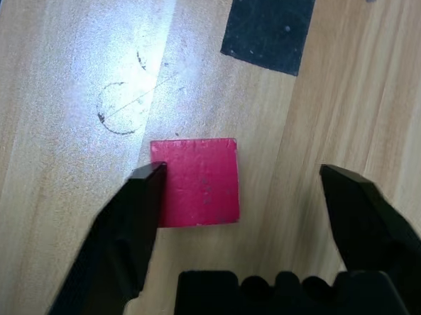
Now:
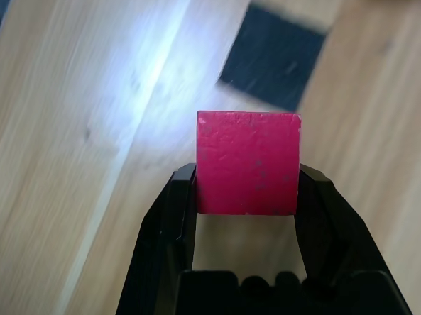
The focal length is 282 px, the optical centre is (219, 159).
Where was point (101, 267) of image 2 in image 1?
hidden
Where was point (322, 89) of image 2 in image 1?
[319, 46]
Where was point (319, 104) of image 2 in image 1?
[318, 61]
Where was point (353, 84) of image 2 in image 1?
[346, 38]
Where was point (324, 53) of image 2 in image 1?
[316, 12]
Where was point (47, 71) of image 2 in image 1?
[50, 64]
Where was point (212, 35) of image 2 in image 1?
[209, 8]
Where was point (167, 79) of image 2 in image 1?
[172, 56]
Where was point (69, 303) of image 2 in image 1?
hidden
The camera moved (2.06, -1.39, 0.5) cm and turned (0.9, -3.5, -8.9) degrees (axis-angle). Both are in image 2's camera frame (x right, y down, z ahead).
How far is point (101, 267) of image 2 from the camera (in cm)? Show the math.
Same point in image 1: hidden, so can't triangulate
Depth ≈ 15.3 cm
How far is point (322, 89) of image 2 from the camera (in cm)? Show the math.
Same point in image 1: (319, 46)
Lens distortion: small
Without the rotation = (319, 46) rotated by (-0.9, 3.5, 8.9) degrees = (355, 67)
Disparity in x = 355 - 322 = 33 px
Pixels from centre = 355 - 219 = 136 px
Depth = (focal length × move right - pixels from centre × move ahead) / disparity = (282 × 2.06 - 136 × 0.5) / 33 = (580.92 - 68) / 33 = 512.92 / 33 = 15.5 cm
